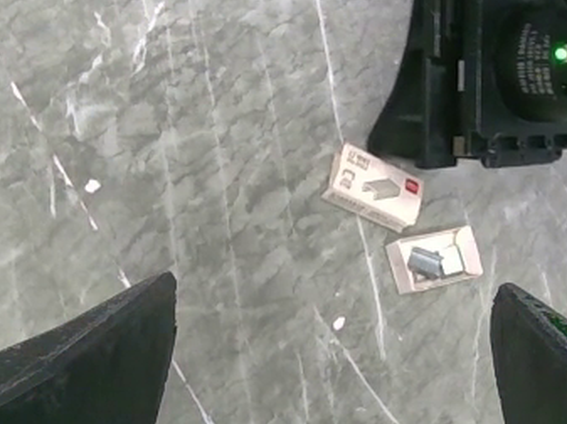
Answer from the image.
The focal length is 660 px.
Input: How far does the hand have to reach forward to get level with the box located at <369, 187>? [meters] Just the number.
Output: 0.169
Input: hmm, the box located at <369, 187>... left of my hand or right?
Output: right
